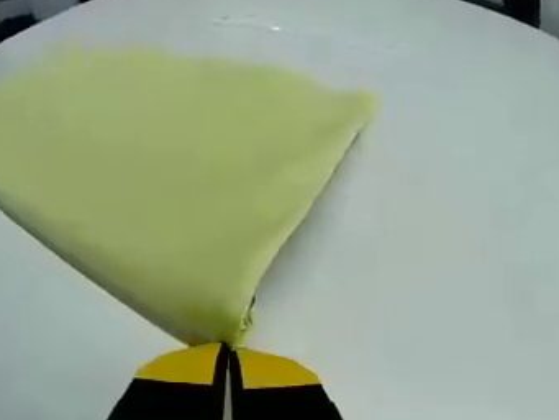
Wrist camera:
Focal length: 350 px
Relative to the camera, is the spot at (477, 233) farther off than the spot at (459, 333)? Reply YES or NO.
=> YES
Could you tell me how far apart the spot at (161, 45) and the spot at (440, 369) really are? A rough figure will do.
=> around 16 inches
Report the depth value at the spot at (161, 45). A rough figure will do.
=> around 14 inches
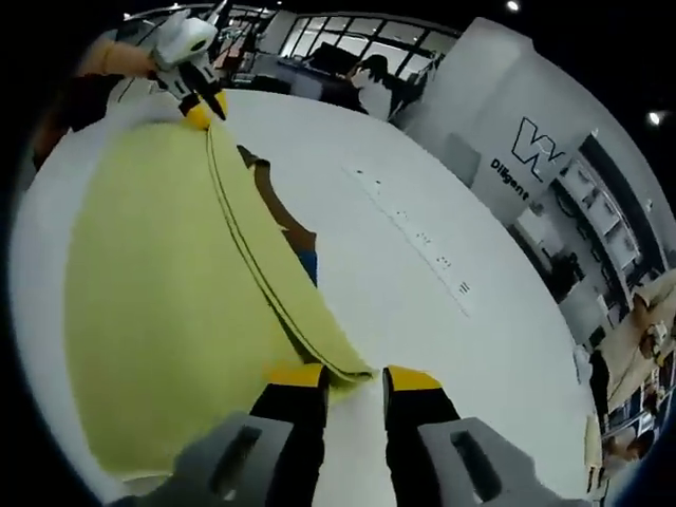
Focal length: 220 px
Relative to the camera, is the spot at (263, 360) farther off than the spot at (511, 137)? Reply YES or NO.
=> NO
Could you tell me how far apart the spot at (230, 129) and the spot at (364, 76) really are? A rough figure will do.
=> around 67 inches
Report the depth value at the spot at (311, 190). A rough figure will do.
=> around 9 inches
